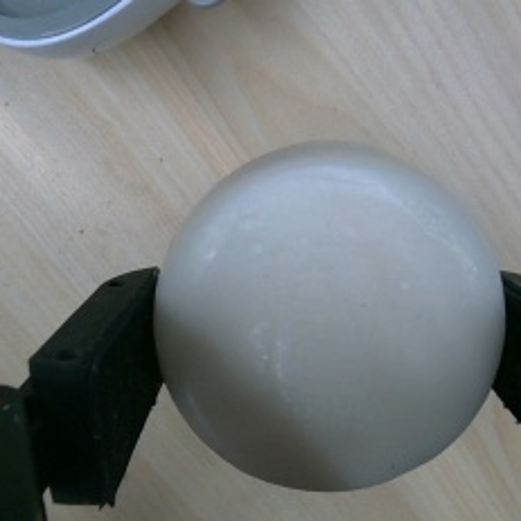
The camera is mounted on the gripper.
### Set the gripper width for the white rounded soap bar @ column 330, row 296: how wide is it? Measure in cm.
roughly 5.6 centimeters

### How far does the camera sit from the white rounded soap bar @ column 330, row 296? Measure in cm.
roughly 7.5 centimeters

